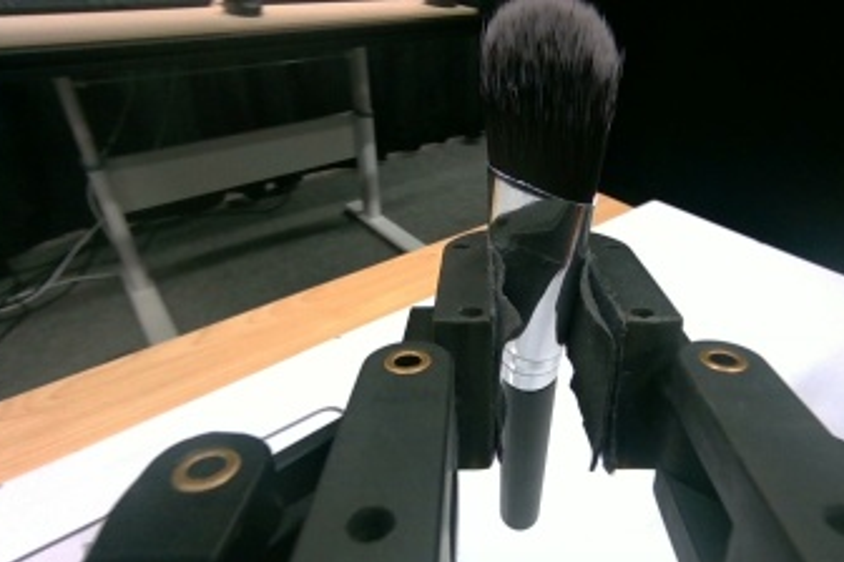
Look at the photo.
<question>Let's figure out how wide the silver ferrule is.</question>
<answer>1.4 cm.</answer>
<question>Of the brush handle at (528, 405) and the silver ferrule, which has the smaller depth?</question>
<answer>The silver ferrule.</answer>
